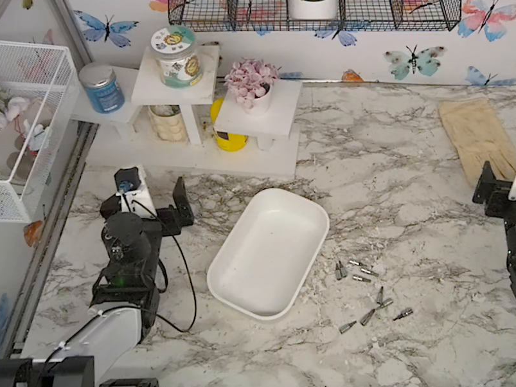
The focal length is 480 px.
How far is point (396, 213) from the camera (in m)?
1.01
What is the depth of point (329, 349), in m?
0.84
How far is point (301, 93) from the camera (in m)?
1.01
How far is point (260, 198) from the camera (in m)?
0.96
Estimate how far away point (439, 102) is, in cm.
119.3
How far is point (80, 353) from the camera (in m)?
0.48
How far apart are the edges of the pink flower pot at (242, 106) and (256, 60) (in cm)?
8.8
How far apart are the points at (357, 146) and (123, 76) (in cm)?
52.5
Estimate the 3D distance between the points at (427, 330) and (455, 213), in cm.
25.8
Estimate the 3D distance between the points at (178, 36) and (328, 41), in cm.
42.4
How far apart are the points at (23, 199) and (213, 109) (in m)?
0.42
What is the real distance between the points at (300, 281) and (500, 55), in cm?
73.8
